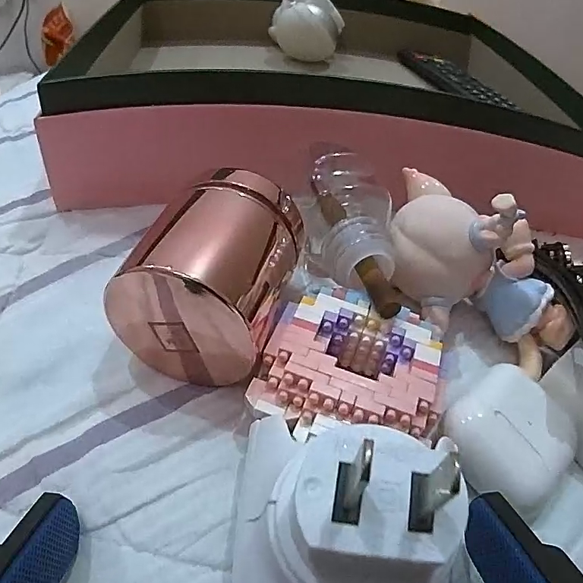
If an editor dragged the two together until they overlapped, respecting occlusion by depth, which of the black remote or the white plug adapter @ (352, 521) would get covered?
the black remote
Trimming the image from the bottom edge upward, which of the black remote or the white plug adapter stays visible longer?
the black remote
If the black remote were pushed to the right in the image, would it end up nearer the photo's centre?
no
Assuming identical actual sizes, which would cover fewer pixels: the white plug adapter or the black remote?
the black remote
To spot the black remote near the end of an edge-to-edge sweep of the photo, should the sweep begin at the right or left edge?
left
